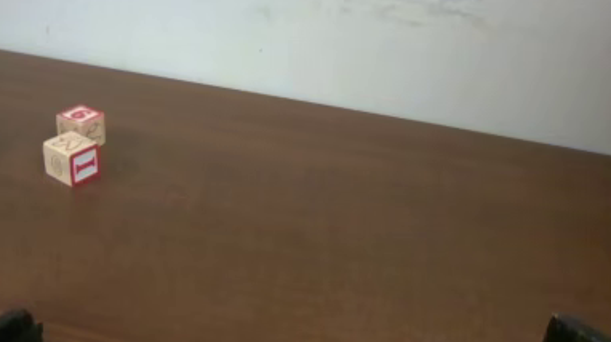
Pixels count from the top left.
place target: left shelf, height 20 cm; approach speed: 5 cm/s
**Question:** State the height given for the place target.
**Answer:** 20 cm

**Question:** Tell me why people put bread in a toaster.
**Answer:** People toast bread to make it warm, brown and crisp.

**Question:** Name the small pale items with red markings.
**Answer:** They are wooden toy alphabet blocks.

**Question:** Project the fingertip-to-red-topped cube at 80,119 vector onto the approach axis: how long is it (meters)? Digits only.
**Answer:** 0.351

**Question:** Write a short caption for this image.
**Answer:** A pair of toy blocks on a mostly empty brown tabletop.

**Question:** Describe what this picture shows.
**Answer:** Two wooden letter blocks sit close together on the left of a dark brown surface, with a pale wall behind and dark gripper tips at the lower corners.

